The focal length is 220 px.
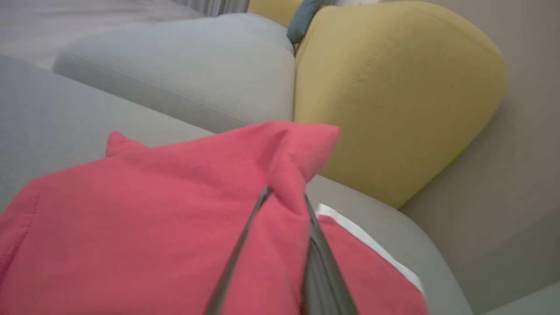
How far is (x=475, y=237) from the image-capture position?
37.9 centimetres

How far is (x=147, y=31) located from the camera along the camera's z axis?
1.905 ft

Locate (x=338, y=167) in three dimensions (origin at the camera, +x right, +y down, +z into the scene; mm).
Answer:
(127, -16, 471)

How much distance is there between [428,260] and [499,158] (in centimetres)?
24.4

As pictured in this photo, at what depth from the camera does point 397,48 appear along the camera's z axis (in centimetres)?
34.2

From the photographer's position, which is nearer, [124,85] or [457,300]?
[457,300]

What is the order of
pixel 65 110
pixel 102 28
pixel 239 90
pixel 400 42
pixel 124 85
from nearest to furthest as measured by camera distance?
pixel 65 110, pixel 400 42, pixel 124 85, pixel 239 90, pixel 102 28

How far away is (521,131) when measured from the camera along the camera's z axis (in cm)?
36.1

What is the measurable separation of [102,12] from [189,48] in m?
1.74

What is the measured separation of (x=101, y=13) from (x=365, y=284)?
2380mm

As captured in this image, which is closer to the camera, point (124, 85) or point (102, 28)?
point (124, 85)

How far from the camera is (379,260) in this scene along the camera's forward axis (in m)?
0.20

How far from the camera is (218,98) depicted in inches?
19.25

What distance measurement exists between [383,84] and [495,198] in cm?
28.6

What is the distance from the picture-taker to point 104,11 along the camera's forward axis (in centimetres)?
162.3

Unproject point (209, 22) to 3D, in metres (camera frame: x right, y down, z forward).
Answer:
(-0.340, -0.731, 1.014)

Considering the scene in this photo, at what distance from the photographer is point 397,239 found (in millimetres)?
339

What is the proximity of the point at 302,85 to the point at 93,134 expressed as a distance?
2.088 ft

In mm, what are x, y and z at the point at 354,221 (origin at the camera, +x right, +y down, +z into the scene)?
(109, 68, 319)

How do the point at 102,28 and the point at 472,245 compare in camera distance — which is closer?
the point at 472,245

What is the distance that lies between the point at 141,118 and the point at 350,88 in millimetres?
344

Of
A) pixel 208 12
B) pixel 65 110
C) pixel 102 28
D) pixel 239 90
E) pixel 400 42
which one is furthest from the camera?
pixel 208 12

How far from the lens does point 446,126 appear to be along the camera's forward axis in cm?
39.4
